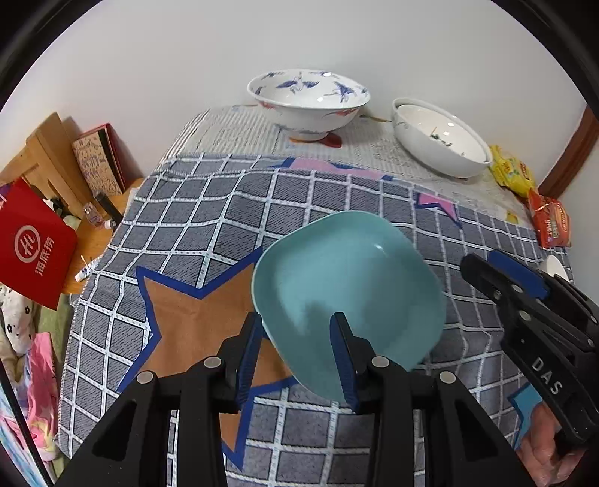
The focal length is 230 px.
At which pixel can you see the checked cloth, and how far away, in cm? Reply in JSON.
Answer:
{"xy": [210, 209], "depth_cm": 23.3}

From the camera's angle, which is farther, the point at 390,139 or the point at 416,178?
the point at 390,139

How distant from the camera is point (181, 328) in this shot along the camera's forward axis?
0.171 metres

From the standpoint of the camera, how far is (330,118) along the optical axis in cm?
25.3

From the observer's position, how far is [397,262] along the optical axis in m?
0.194

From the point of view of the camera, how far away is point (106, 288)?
175 mm

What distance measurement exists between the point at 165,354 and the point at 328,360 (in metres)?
0.135

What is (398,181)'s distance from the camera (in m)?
0.267

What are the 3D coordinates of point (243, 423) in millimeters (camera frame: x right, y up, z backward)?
(-42, -132, -150)

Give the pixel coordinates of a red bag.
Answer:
(36, 244)

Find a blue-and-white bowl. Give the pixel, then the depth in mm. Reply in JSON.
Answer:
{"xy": [308, 99], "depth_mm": 337}

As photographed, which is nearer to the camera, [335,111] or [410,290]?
[410,290]

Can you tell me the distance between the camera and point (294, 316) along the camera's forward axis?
0.178 metres

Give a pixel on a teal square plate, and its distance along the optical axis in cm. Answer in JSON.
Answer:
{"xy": [347, 295], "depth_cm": 18.8}

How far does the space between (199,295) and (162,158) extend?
10.39 inches

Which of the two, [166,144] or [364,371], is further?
[166,144]

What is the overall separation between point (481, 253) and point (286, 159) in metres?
0.293

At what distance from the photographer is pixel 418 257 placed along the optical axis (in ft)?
0.595

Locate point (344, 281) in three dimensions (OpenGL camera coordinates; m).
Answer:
(0.042, -0.018, -0.193)

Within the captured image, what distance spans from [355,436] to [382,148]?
384 millimetres

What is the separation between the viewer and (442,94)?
29.7 cm
